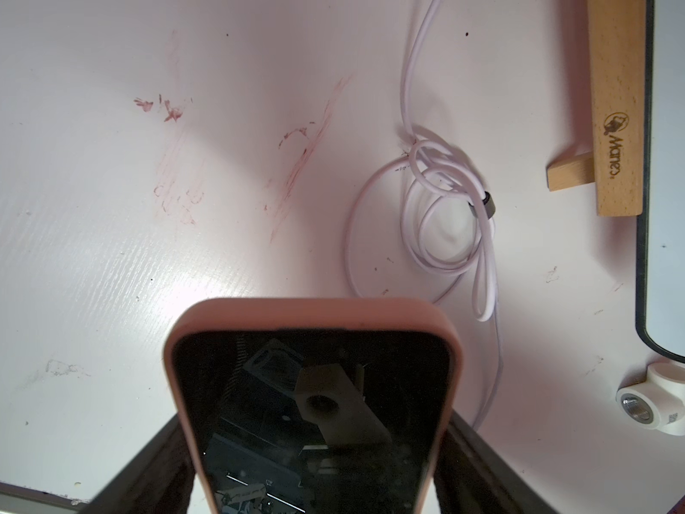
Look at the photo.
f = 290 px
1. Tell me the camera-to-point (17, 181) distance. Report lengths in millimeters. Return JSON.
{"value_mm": 147}
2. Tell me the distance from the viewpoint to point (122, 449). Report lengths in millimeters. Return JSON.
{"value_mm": 212}
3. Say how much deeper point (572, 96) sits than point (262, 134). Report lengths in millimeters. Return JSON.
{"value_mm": 56}
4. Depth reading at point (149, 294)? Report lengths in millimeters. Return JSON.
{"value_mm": 185}
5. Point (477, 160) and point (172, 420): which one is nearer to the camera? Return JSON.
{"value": "point (172, 420)"}
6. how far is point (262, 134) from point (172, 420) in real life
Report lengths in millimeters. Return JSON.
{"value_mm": 154}
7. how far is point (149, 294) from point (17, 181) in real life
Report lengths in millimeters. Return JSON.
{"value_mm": 93}
